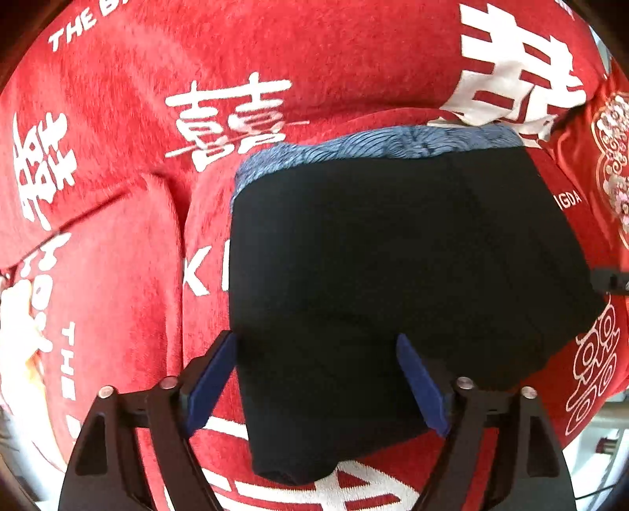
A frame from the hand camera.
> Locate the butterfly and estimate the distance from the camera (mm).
not in view
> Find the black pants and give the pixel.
(393, 275)
